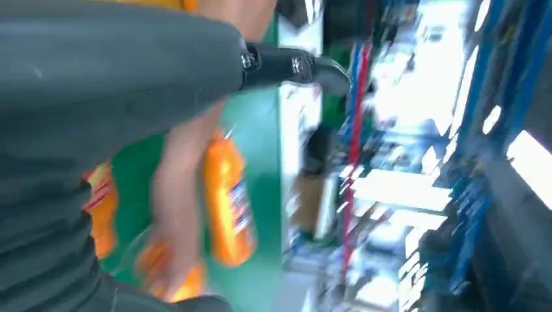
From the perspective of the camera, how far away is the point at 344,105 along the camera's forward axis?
2.295m

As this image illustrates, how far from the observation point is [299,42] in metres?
0.926

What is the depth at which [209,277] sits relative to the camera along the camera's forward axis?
0.566 m

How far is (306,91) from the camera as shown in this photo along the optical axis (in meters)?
1.023

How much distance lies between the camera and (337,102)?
90.09 inches

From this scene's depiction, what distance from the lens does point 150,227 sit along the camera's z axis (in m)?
0.402
